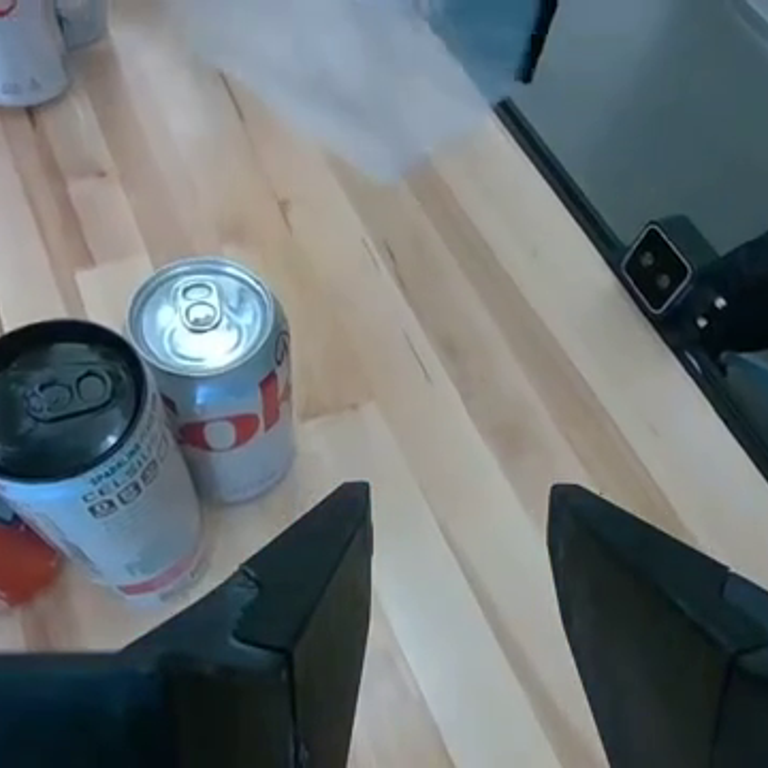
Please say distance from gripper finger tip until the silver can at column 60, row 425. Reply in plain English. The gap between the jaw tips and the silver can at column 60, row 425 is about 5.5in.
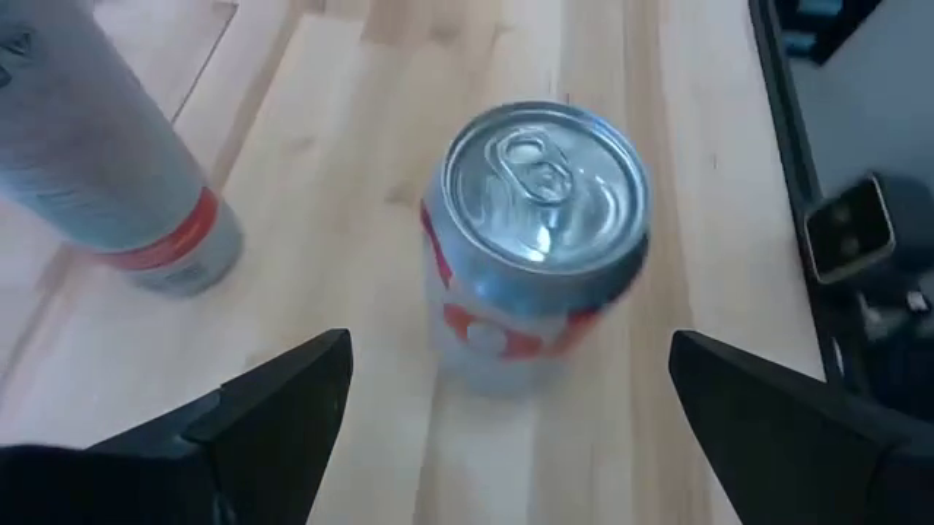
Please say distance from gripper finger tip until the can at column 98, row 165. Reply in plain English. The gap between the jaw tips and the can at column 98, row 165 is about 5.8in.
